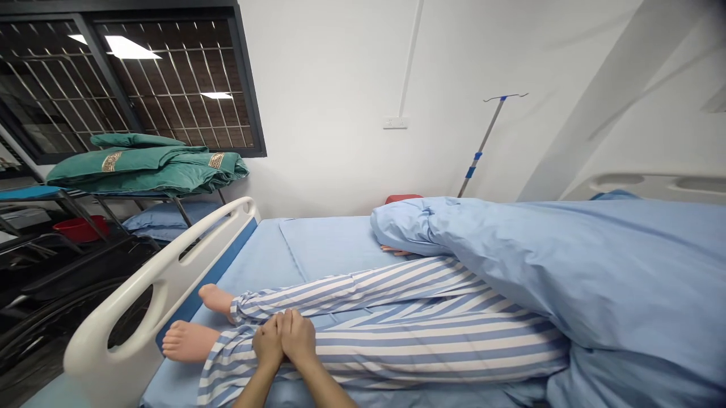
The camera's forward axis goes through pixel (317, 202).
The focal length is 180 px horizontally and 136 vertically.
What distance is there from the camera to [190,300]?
1.701 feet

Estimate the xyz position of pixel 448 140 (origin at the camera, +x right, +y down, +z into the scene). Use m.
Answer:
(0.944, -0.596, 1.266)

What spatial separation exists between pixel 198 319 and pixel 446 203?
97.1 centimetres

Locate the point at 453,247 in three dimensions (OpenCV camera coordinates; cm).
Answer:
(39.5, 16.9, 51.2)

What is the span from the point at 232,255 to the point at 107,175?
1.034 m

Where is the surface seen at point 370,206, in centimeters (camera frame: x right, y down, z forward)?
(47.2, 3.6, 158.5)

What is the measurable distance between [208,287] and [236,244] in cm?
33.6

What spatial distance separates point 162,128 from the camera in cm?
138.9

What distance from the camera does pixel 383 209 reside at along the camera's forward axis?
2.663 ft

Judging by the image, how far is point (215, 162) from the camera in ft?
3.591

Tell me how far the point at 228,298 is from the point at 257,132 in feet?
4.266

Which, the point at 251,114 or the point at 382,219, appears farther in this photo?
the point at 251,114

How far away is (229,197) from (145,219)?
638 millimetres

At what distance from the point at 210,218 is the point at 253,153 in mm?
933

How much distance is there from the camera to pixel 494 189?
49.93 inches

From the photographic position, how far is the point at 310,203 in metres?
1.555

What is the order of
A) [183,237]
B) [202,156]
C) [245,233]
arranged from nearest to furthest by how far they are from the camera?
[183,237] → [245,233] → [202,156]

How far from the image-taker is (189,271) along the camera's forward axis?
0.516 m

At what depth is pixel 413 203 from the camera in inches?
29.96

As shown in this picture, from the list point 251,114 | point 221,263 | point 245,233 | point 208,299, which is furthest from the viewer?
point 251,114

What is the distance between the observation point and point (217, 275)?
2.143 feet

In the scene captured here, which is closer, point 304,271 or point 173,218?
point 304,271
